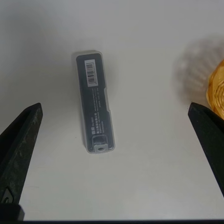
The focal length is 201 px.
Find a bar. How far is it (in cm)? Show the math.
Pixel: (96, 103)
Edge pixels: (80, 103), (107, 100)
Apparent size = √((107 − 80)² + (103 − 100)²) = 27 px
Real size ≈ 3.4 cm
Distance = focal length × real size / apparent size = 201 × 3.4 / 27 = 25.3 cm
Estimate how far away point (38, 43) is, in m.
0.274
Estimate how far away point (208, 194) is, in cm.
26.2
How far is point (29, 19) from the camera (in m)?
0.276
